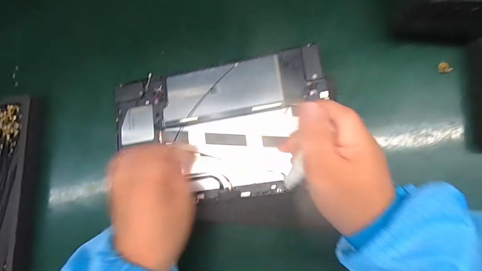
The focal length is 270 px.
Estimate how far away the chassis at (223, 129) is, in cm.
29.6
